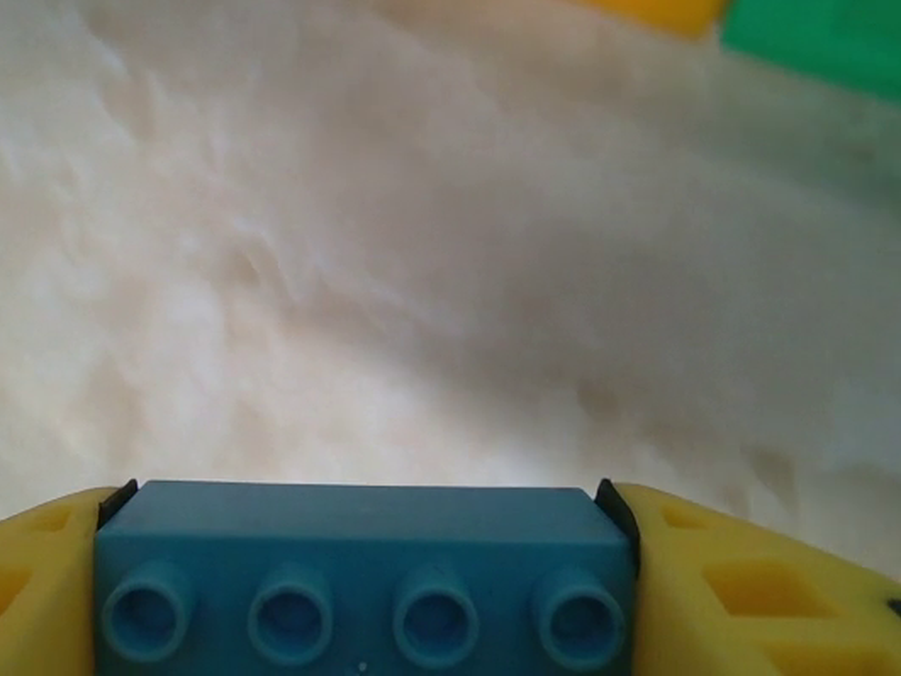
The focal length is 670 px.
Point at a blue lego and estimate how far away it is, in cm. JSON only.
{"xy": [221, 578], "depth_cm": 7.3}
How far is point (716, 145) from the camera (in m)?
0.15
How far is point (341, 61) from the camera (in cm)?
18.0
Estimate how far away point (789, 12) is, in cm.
11.3
